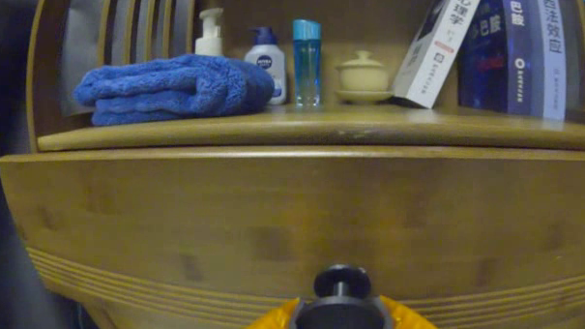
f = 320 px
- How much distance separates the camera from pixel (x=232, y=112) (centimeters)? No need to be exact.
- I'd estimate 25 cm.
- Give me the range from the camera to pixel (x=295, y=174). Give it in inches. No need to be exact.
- Approximately 6 in.
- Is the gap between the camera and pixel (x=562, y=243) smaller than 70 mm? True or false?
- False.
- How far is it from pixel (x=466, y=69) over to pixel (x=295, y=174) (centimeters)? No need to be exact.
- Around 40 cm, point to point.
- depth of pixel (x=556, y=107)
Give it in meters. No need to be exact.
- Looks like 0.26 m.
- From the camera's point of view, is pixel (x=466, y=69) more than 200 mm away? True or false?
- True.
